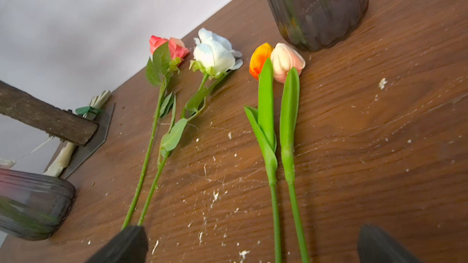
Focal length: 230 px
the orange tulip at [255, 61] L/R = right
end effector tip to the stem at [163, 83] distance (centimeters) = 39.2
the orange tulip at [255, 61] offset above or below gripper aim (wrist camera) (centimeters; count up as positive) = 0.9
axial distance tip to the orange tulip at [255, 61] (centimeters) = 21.4
